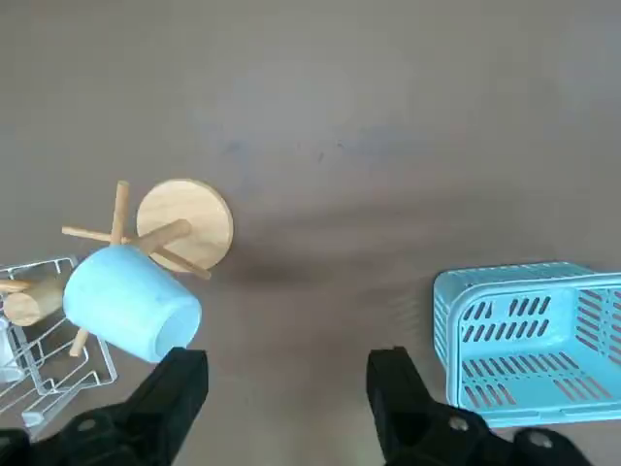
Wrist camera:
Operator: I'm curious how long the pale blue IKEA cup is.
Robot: about 10.4 centimeters
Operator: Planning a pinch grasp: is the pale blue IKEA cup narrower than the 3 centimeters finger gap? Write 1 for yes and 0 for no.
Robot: 0
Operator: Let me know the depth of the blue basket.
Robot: about 63.8 centimeters
